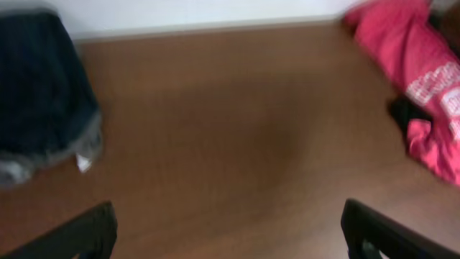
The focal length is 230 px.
the black garment at (48,104) offset left or right of the gripper ... Left by 25.1 centimetres
the black garment at (48,104) depth along approach from the fingertips ... 23.0 centimetres
